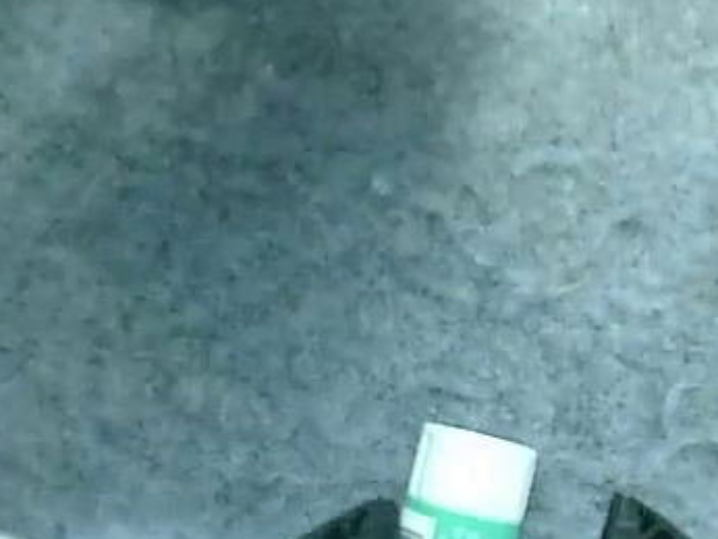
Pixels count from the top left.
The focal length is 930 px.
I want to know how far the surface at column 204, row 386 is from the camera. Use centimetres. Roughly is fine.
18 centimeters
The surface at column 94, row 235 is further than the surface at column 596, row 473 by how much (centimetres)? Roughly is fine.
4 centimeters
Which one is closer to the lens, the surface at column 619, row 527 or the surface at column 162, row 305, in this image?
the surface at column 619, row 527
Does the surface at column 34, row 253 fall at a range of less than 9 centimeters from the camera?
no
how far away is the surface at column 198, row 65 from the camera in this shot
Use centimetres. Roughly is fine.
19 centimeters
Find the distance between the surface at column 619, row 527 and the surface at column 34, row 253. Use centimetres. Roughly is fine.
13 centimeters
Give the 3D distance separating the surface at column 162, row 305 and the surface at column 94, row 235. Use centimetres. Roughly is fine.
2 centimeters
